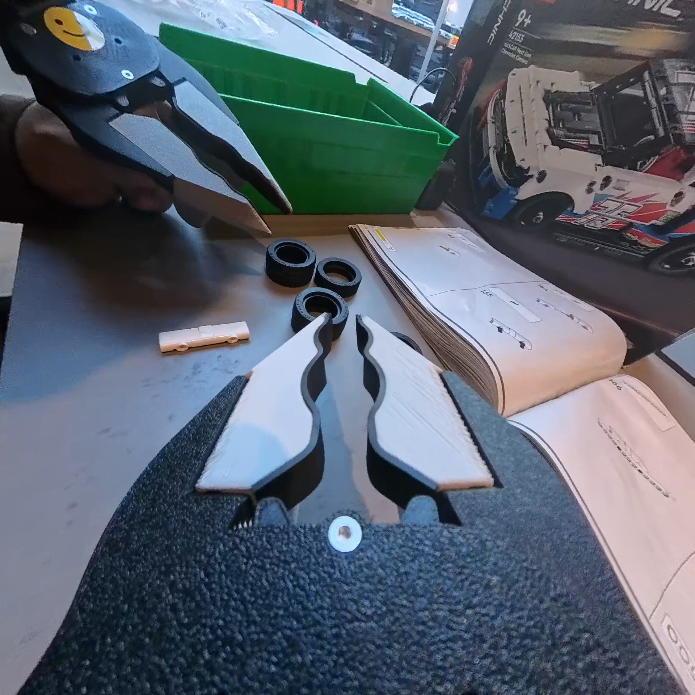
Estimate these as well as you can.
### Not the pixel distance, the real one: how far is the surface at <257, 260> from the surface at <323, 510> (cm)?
Somewhere around 21.7cm.

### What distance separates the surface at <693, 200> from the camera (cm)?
It's about 25.5cm away.

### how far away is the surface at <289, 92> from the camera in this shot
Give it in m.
0.401m from the camera.

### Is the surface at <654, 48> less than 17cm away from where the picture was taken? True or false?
False

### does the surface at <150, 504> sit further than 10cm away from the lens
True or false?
False

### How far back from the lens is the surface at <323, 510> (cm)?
That's 15.9cm.

